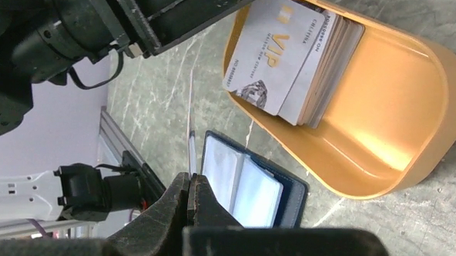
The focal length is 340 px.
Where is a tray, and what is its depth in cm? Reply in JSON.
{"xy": [396, 118], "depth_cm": 21.9}
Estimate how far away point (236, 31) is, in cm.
29.7
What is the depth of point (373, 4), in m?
0.232
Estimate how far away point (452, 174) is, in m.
0.196
